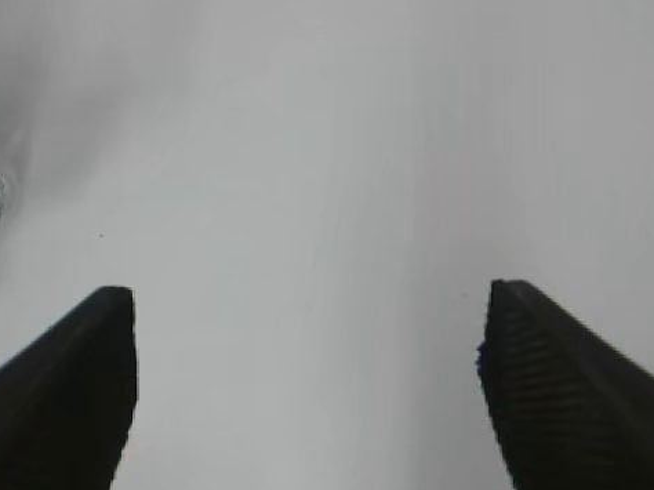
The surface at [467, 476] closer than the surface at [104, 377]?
No.
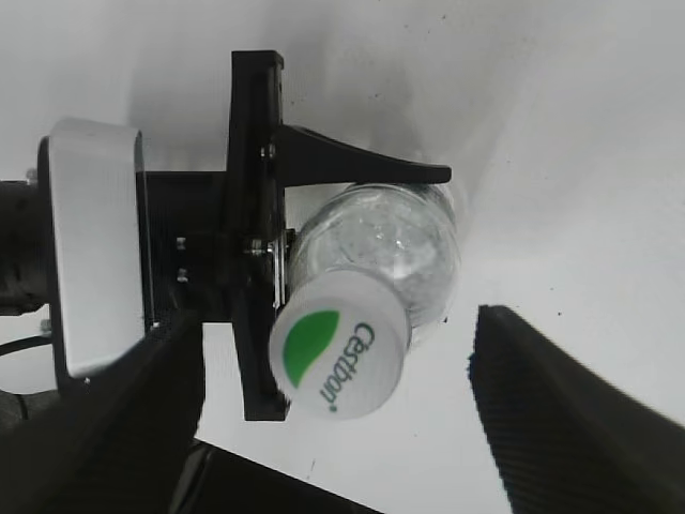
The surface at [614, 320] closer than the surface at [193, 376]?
No.
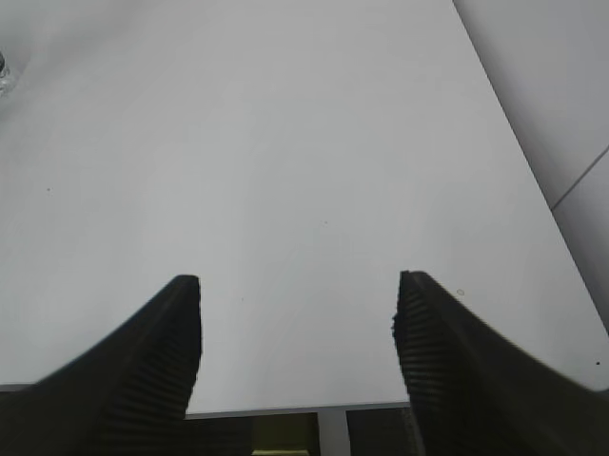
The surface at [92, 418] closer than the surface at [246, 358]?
Yes.
